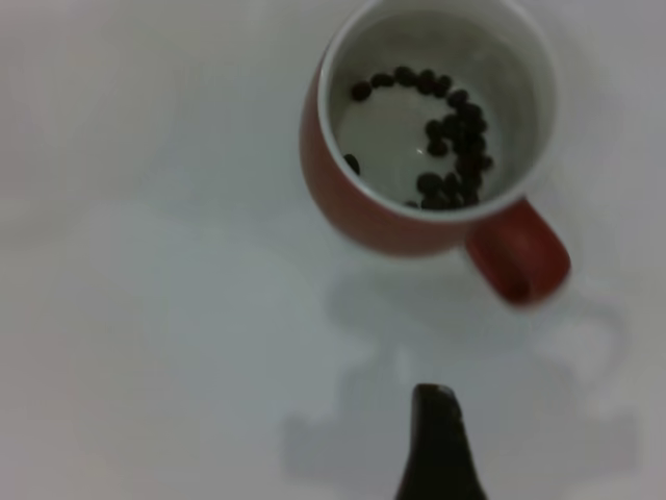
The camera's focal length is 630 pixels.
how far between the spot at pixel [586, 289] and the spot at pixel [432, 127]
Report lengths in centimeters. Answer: 10.3
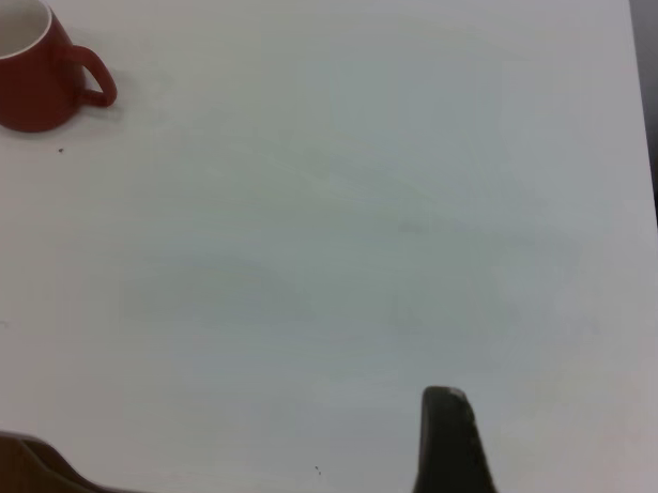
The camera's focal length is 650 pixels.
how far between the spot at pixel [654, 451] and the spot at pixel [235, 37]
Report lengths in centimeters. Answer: 50.4
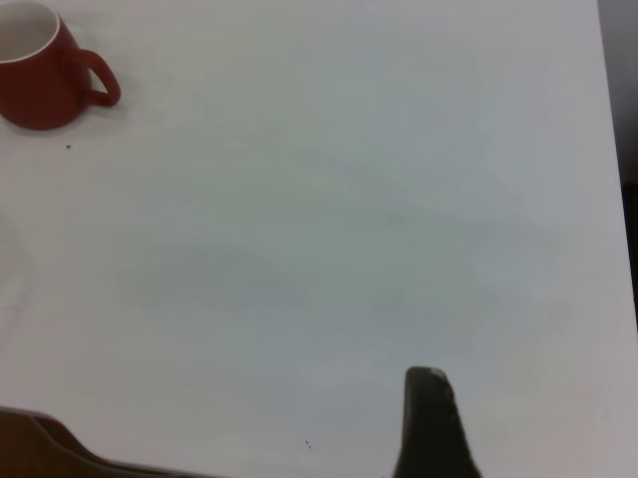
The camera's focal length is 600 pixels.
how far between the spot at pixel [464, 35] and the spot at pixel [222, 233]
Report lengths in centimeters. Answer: 33.9
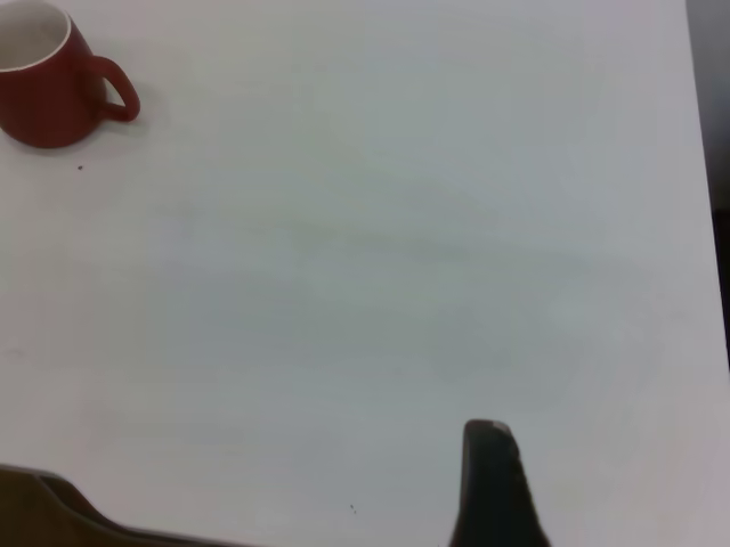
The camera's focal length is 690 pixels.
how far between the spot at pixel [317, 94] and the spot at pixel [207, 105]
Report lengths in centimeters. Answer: 9.6
